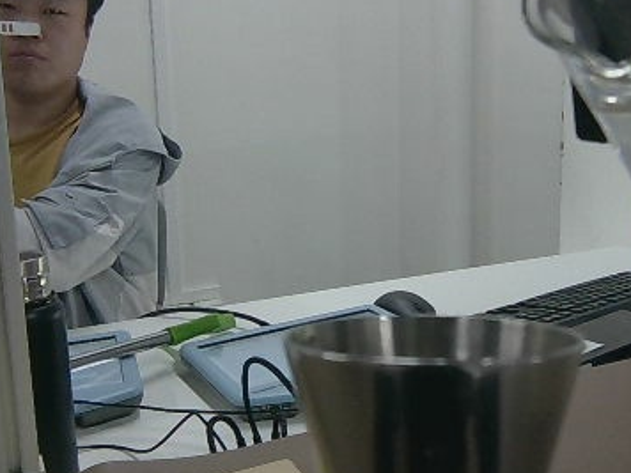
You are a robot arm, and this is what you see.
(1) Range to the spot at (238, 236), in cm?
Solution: 265.6
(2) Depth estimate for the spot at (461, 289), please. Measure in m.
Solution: 1.375
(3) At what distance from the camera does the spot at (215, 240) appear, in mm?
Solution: 2630
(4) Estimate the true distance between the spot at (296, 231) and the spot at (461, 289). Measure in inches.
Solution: 54.9
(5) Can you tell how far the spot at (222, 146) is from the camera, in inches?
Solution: 101.7
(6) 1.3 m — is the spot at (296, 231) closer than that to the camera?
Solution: no
